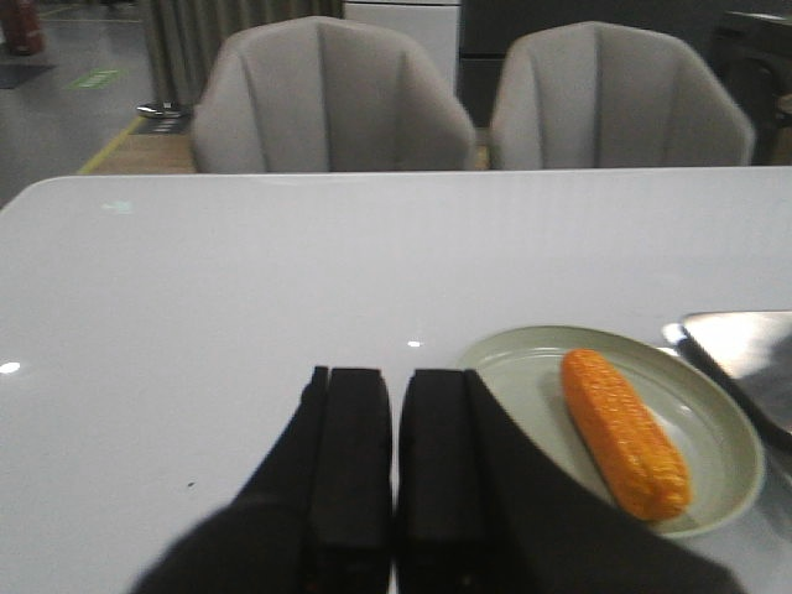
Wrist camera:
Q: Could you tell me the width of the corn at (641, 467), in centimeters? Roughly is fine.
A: 4 cm
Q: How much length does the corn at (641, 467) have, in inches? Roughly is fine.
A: 5 in
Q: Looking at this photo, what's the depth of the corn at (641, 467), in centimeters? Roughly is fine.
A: 34 cm
